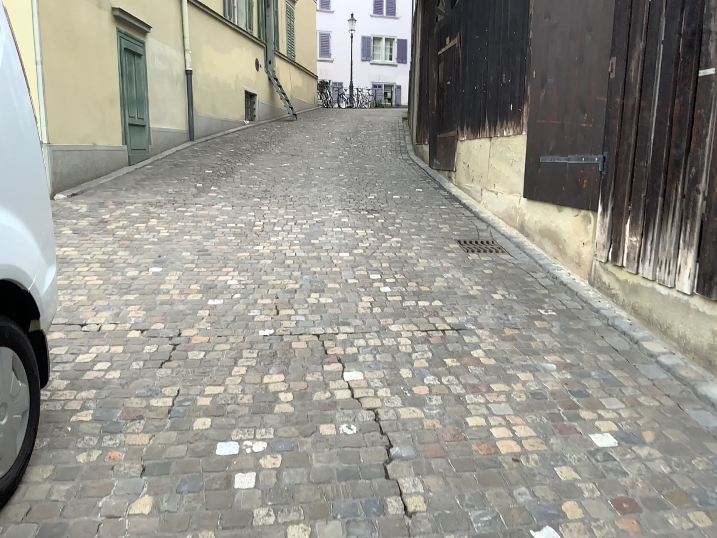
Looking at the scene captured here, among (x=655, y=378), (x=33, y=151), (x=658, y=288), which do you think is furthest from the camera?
(x=658, y=288)

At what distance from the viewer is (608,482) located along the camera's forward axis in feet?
7.38

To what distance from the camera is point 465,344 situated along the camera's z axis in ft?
11.3

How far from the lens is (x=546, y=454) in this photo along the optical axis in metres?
2.41

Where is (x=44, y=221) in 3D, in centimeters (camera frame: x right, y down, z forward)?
(-128, -20, 248)

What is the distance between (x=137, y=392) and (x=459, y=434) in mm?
1493

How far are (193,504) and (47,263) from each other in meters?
1.17

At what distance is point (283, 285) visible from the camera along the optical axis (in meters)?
4.36

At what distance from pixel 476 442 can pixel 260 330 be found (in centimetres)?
157

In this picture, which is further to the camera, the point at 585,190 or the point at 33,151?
the point at 585,190

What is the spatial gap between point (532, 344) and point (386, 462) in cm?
146

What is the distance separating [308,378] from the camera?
300cm

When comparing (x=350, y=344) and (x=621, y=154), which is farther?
(x=621, y=154)

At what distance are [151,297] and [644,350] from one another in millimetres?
3121

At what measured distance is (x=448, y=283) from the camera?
4504mm

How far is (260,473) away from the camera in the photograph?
224 cm

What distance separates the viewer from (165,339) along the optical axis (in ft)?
11.1

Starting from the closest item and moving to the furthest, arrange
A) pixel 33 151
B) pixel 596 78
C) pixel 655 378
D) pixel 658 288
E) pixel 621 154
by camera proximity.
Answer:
pixel 33 151, pixel 655 378, pixel 658 288, pixel 621 154, pixel 596 78

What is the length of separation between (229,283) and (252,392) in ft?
5.49

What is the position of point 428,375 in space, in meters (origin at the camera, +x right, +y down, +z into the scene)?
(0.39, 0.54, 3.05)

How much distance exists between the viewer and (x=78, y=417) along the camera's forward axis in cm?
257

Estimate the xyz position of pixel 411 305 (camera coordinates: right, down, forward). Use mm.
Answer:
(401, 245, 4039)

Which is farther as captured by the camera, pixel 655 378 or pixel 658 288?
pixel 658 288
